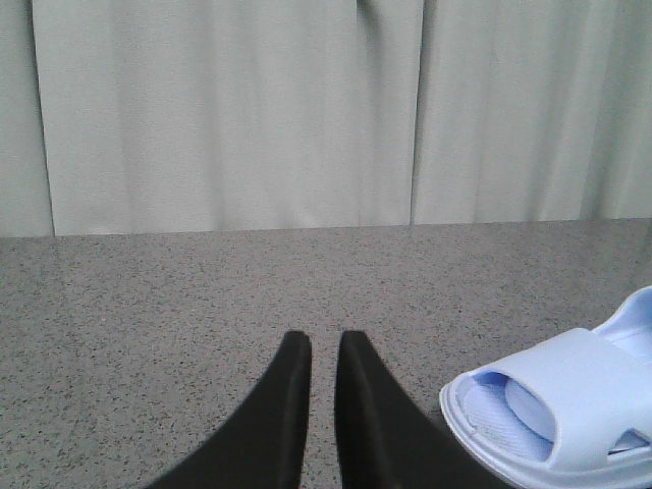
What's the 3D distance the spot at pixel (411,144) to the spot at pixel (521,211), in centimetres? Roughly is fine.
21 cm or so.

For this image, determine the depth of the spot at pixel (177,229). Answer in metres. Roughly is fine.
Maybe 0.61 m.

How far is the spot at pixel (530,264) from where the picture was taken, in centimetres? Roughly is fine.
About 57 cm from the camera.

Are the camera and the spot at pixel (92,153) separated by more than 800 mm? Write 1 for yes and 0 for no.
0

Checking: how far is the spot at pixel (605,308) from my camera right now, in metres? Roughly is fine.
Estimated at 0.49 m.

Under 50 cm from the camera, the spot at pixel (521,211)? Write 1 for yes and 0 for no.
0

